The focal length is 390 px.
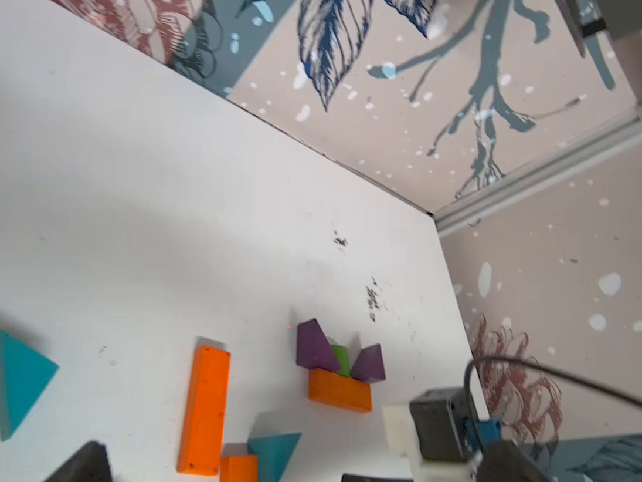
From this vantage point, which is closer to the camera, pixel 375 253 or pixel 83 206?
pixel 83 206

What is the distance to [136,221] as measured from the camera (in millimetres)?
342

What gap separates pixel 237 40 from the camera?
0.473 metres

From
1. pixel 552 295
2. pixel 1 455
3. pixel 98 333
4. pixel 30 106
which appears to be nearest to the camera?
pixel 1 455

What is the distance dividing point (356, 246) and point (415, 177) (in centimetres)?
26.1

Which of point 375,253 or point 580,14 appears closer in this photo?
point 580,14

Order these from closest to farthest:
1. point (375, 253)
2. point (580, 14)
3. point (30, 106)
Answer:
1. point (30, 106)
2. point (580, 14)
3. point (375, 253)

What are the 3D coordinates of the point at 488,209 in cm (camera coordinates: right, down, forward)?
(34.9, -6.2, 85.8)

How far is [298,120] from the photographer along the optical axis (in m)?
0.602

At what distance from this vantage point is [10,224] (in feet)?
0.874

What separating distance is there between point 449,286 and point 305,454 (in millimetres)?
503

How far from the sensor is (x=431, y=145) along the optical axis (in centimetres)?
71.3

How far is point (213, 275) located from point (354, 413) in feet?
0.731

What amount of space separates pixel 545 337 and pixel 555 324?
0.086ft

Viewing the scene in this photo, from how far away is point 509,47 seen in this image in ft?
1.845

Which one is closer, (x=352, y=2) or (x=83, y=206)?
(x=83, y=206)

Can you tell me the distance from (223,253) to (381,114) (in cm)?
35.9

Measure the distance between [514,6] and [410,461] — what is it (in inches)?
20.39

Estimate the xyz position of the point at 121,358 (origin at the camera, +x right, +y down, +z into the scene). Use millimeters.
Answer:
(-152, 83, 291)

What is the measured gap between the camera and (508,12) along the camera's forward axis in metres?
0.515

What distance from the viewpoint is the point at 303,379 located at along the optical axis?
42.0 centimetres

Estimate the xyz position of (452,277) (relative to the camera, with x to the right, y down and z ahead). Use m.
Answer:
(0.284, 0.075, 0.887)

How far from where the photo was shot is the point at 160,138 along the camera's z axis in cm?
39.9
